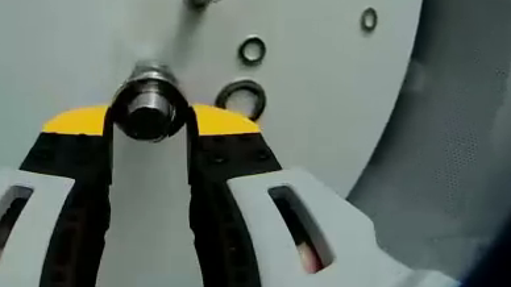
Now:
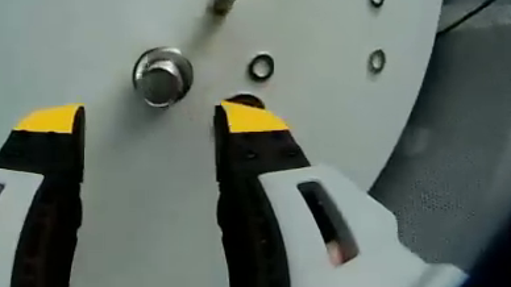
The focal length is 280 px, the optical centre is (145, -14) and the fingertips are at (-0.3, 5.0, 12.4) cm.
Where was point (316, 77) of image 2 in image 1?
[309, 48]
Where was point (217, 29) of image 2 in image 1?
[200, 22]
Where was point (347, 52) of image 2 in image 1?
[336, 16]
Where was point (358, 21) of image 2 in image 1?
out of view
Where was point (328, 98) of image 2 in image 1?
[324, 66]
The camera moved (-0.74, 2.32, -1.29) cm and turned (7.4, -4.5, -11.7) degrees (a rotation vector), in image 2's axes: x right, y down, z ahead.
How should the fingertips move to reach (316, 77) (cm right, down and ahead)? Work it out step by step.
Same point in image 1: (309, 48)
Lens distortion: significant, but it mostly cancels in the depth
With the camera's turn undone = (309, 48) rotated by (-7.4, 4.5, 11.7) degrees = (327, 130)
Parallax in y = 130 − 77 = 53 px
Pixels from centre = 130 − (-14) = 144 px
Depth = (focal length × move down − pixels from centre × move ahead) / parallax = (280 × 2.32 − 144 × (-1.29)) / 53 = (649.6 − (-185.76)) / 53 = 835.36 / 53 = 15.8 cm
Right of the camera ≈ 11.7 cm
Down from the camera ≈ 6.2 cm
Offset = (right, down, depth) − fingertips = (11.7, 6.2, 15.8) − (-0.3, 5.0, 12.4) = (12.0, 1.2, 3.4) cm
Between the fingers? no
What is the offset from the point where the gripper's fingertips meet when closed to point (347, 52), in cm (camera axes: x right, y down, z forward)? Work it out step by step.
Same point in image 1: (336, 16)
Lens distortion: significant, but it mostly cancels in the depth
With the camera's turn undone = (336, 16) rotated by (-7.4, 4.5, 11.7) degrees = (362, 101)
Parallax in y = 101 − 52 = 49 px
Pixels from centre = 101 − (-14) = 115 px
Depth = (focal length × move down − pixels from centre × move ahead) / parallax = (280 × 2.32 − 115 × (-1.29)) / 49 = (649.6 − (-148.35)) / 49 = 797.95 / 49 = 16.3 cm
Right of the camera ≈ 14.8 cm
Down from the camera ≈ 4.9 cm
Offset = (right, down, depth) − fingertips = (14.8, 4.9, 16.3) − (-0.3, 5.0, 12.4) = (15.1, -0.1, 3.9) cm
Between the fingers? no
